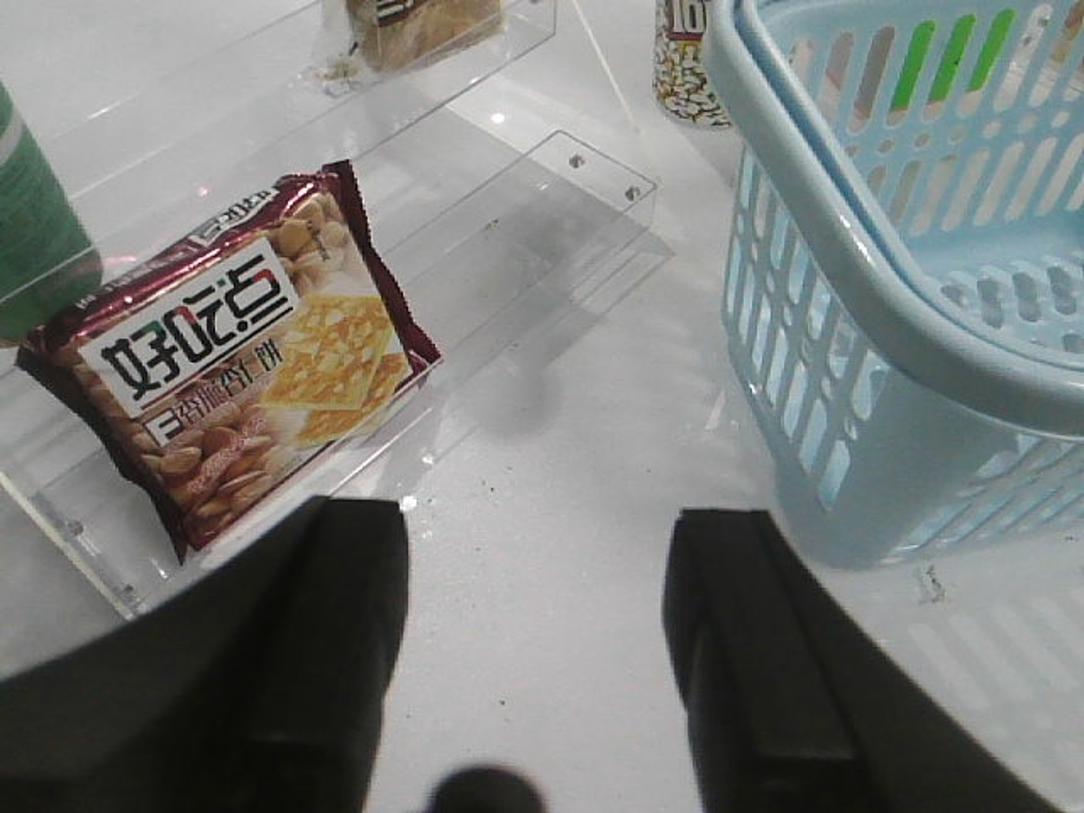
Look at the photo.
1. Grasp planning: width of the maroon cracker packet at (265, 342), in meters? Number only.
0.138
